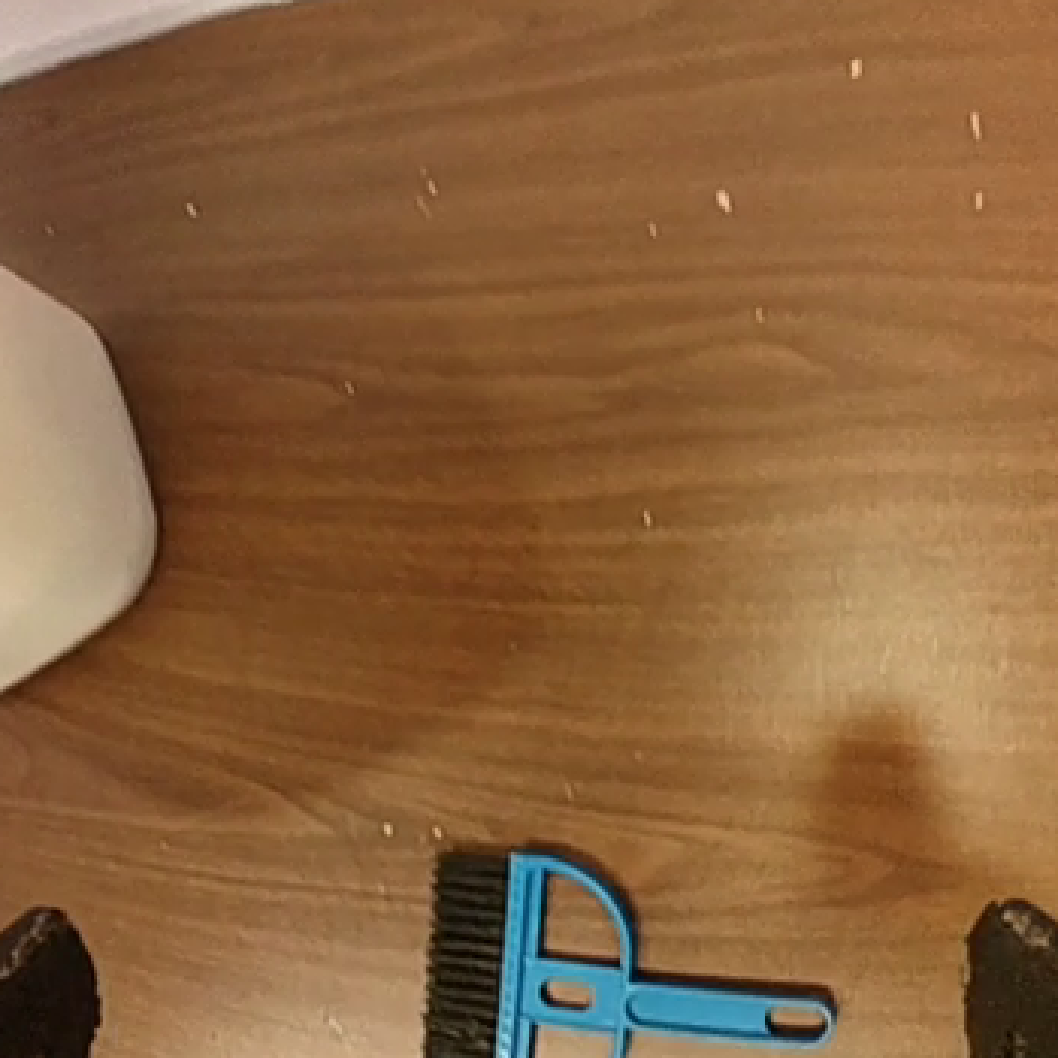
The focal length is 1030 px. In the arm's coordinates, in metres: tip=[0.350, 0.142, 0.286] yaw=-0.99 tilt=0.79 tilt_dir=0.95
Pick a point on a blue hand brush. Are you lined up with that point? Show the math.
Blue hand brush: at (494, 986)
Going straight down, the gripper lands at: (799, 814)
Error right in the image ≈ -0.117 m
Error up in the image ≈ -0.067 m
Image right, in the arm's axes = (cos(yaw), sin(yaw)) = (cos(-0.99), sin(-0.99)) = (0.549, -0.836)
Image up, in the arm's axes = (-sin(yaw), cos(yaw)) = (0.836, 0.549)
Move = error right × image right + error up × image up = -0.117 × (0.549, -0.836) + (-0.067) × (0.836, 0.549) = (-0.120, 0.061) m
New position = tip + move = (0.350, 0.142) + (-0.120, 0.061) = (0.230, 0.203) m
Length of the move = √((-0.120)² + 0.061²) = 0.135 m
Lined up (within 0.02 m)? 0.135 ≥ 0.02, so no
